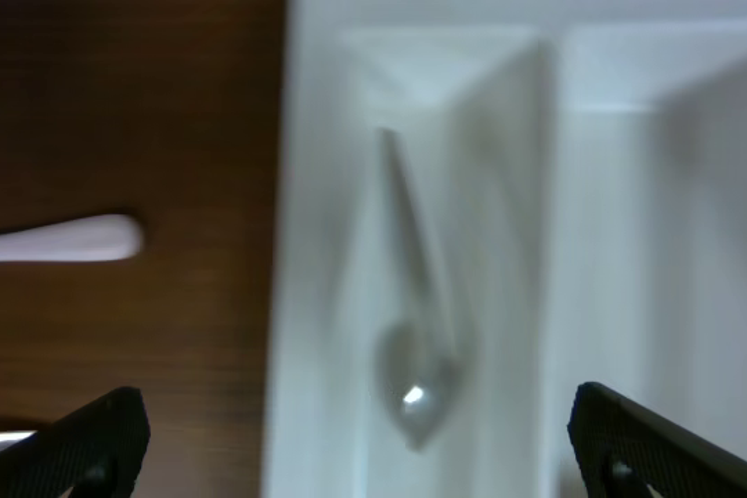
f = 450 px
Q1. Would moving the gripper left in the camera's view bring it closer to the handle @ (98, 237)?
A1. yes

Q2. Is the gripper's horizontal pixel coordinate larger or smaller than the handle's, when x is measured from the right edge of the camera image?
A2. smaller

